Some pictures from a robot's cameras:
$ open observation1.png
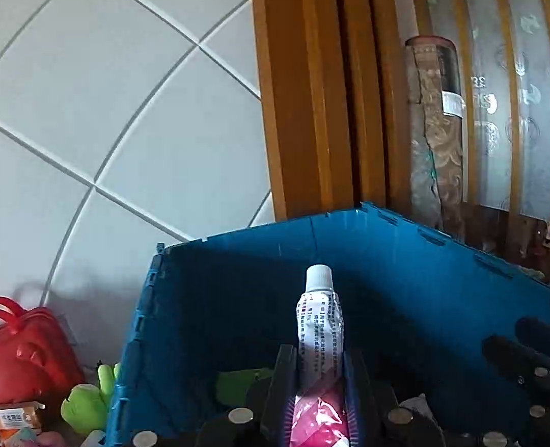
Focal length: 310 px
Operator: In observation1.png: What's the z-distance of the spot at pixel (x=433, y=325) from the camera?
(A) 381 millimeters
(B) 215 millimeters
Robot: A
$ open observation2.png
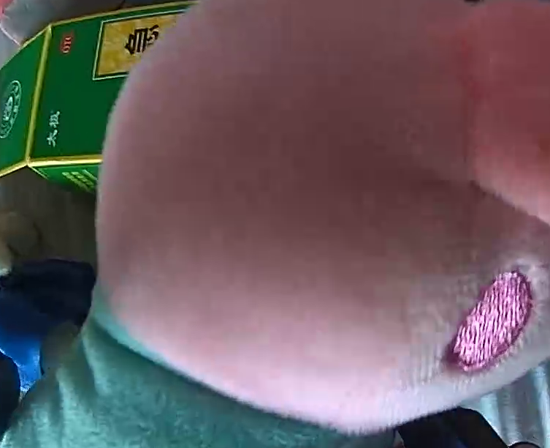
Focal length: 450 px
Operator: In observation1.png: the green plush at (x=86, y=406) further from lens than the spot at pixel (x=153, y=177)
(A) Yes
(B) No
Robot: B
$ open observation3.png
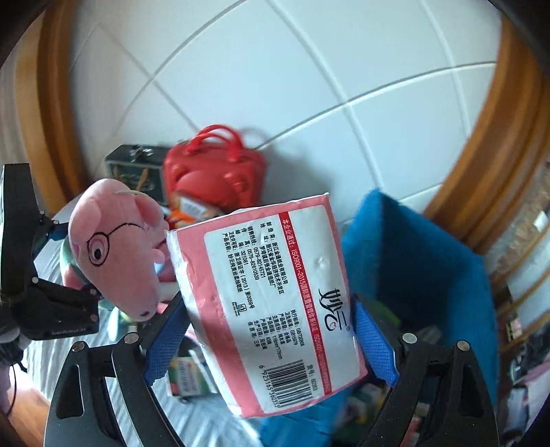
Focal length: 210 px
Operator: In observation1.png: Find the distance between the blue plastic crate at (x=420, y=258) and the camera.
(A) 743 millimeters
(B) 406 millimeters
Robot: B
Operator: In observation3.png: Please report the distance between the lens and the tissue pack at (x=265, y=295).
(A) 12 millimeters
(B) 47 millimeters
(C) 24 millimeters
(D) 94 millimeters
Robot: D
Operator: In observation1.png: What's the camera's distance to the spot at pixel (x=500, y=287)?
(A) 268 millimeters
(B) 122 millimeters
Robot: A
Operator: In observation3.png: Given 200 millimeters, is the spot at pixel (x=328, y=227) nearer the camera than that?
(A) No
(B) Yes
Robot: B
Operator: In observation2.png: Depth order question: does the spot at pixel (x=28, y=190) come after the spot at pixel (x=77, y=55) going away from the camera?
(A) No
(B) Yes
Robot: B
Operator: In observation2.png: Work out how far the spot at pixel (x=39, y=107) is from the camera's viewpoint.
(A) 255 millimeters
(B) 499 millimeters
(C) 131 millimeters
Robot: C
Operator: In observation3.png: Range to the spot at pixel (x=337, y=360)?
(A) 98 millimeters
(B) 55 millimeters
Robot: A
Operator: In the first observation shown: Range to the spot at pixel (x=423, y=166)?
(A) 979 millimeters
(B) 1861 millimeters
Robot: A
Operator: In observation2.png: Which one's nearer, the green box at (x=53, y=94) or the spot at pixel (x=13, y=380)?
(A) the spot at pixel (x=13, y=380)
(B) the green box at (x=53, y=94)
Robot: A
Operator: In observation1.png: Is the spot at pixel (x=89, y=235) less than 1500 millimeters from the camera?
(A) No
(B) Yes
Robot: B
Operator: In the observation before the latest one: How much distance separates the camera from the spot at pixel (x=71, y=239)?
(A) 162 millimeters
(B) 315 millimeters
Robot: A
